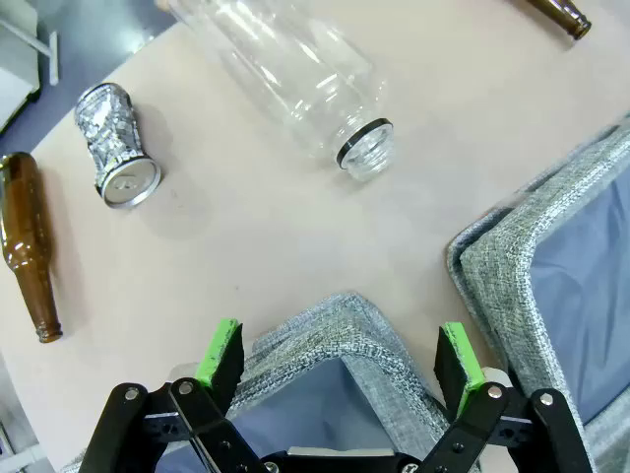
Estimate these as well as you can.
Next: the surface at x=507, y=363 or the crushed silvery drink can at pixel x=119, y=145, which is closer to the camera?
The surface at x=507, y=363 is the nearer one.
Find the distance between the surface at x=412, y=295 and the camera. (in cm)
Close to 23.6 cm.
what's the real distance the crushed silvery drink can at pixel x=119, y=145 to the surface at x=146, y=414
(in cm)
My estimate is 21.5 cm.
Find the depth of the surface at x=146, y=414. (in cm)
It's about 9.0 cm away.
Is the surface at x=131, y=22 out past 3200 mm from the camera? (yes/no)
no
